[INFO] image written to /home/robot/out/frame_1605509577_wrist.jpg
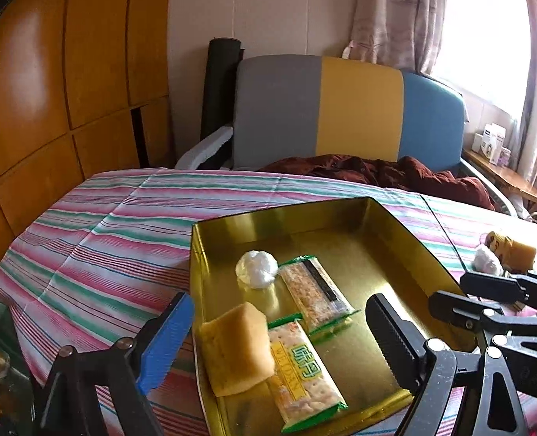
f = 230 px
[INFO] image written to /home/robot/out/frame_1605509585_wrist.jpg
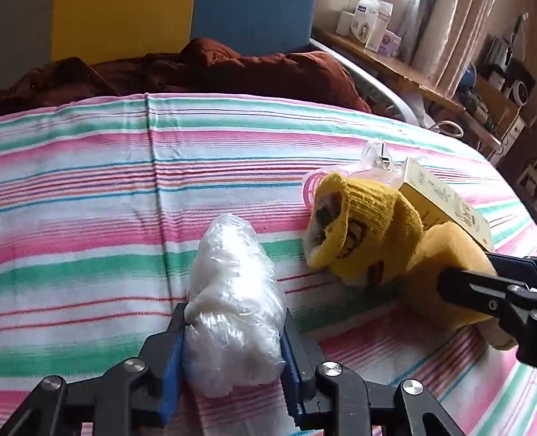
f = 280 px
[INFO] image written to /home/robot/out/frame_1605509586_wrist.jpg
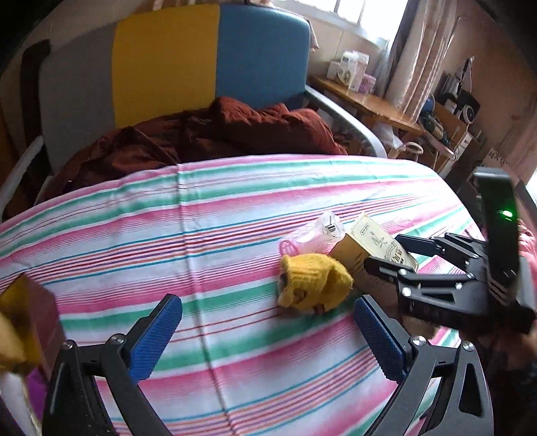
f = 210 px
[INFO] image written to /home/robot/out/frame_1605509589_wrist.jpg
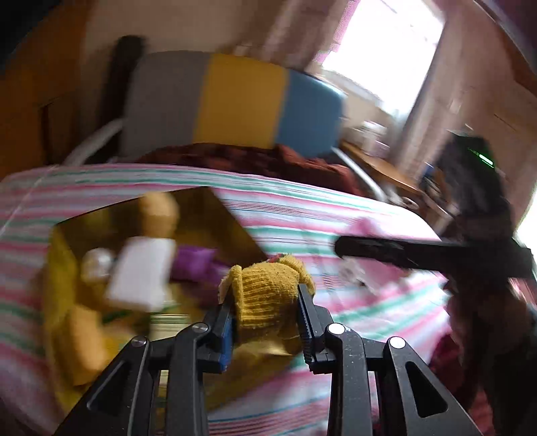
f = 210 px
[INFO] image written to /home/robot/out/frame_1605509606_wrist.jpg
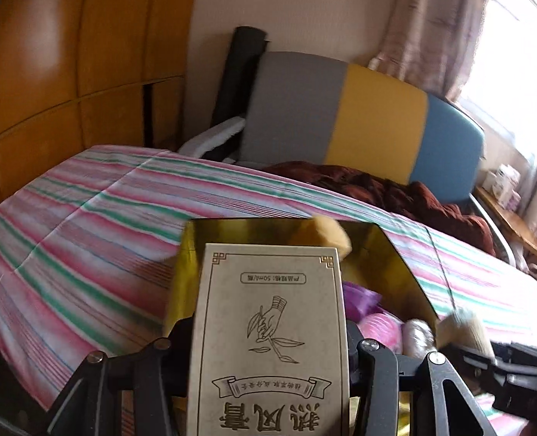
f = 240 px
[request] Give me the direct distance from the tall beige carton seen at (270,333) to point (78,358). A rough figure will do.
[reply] About 23 centimeters
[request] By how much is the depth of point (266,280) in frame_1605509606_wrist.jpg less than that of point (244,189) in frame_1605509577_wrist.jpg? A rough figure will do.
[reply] 39 centimeters
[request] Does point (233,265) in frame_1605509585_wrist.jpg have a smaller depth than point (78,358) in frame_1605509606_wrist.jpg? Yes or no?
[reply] Yes
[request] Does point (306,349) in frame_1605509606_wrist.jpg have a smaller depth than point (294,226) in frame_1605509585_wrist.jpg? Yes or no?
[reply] Yes
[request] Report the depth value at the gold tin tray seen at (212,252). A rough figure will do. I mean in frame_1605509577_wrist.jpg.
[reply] About 32 centimeters
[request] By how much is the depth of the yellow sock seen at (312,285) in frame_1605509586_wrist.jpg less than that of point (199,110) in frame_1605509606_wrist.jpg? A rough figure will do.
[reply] 113 centimeters
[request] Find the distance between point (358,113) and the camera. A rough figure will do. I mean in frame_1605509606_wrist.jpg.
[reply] About 86 centimeters
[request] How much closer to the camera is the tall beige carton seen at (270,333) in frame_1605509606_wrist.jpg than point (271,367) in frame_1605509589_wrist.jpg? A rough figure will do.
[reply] 13 centimeters
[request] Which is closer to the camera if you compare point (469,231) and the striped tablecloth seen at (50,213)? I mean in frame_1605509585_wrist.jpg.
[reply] The striped tablecloth seen at (50,213)
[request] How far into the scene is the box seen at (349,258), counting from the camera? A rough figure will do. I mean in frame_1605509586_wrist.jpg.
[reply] About 20 centimeters
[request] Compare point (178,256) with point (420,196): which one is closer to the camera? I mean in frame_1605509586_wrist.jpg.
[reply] Point (178,256)
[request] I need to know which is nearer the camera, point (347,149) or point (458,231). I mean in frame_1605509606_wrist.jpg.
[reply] Point (458,231)
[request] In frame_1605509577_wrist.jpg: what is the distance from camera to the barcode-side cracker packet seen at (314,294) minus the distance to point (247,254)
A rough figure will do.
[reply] About -4 centimeters
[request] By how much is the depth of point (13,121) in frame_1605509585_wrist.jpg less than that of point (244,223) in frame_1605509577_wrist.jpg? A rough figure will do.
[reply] 14 centimeters
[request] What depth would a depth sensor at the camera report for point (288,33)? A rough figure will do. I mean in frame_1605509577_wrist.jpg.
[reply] About 94 centimeters
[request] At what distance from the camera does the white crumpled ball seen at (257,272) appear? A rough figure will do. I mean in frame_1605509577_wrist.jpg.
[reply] About 24 centimeters
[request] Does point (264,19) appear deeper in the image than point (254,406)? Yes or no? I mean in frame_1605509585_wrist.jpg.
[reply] Yes
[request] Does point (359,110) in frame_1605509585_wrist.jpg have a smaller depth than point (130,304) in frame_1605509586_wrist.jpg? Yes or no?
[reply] No
